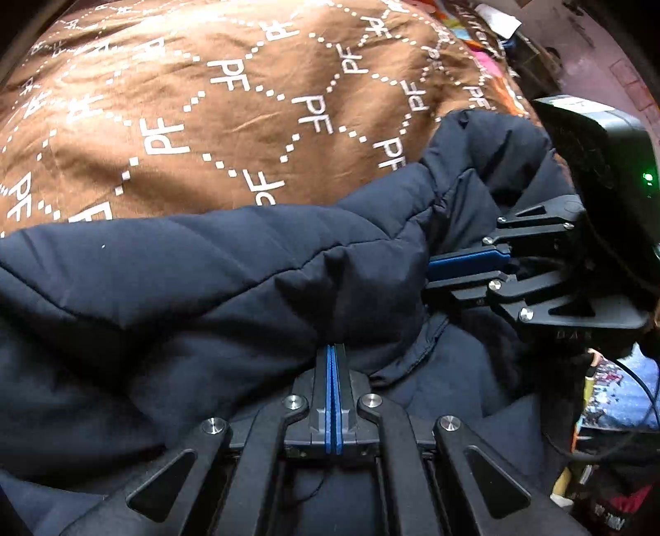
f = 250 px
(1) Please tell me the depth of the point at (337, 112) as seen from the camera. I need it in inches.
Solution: 6.1 inches
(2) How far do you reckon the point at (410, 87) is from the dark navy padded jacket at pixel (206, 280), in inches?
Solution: 9.2 inches
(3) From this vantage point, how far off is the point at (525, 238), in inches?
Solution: 4.4 inches
